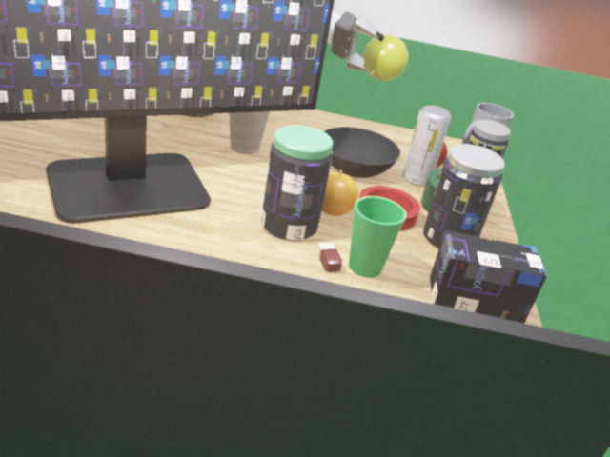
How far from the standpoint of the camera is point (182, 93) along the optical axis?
0.866 metres

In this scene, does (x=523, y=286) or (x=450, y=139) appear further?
(x=450, y=139)

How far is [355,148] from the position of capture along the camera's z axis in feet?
3.686

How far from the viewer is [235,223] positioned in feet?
2.899

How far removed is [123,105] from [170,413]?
1.403ft

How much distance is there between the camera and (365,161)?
111.0cm

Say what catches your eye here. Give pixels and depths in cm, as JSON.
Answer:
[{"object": "jar", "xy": [463, 192], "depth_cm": 84.6}, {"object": "bowl", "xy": [361, 151], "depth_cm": 112.2}, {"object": "monitor", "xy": [152, 77], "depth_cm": 83.4}, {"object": "cup", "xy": [374, 234], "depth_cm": 77.5}]

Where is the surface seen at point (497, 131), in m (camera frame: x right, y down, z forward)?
(0.330, -0.166, 1.037)

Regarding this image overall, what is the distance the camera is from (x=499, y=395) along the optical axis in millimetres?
576

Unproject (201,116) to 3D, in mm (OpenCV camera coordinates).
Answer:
(-200, -216, 1167)

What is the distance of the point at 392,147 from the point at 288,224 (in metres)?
0.337

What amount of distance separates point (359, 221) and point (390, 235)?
4.4 cm

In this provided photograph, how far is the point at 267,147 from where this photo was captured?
1.107 meters

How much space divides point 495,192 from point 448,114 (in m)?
0.210

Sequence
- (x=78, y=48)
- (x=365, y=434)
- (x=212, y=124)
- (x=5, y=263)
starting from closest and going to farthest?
(x=5, y=263), (x=365, y=434), (x=78, y=48), (x=212, y=124)

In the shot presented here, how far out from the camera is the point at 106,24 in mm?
770

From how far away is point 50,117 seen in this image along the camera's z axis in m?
0.807

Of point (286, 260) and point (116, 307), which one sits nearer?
point (116, 307)
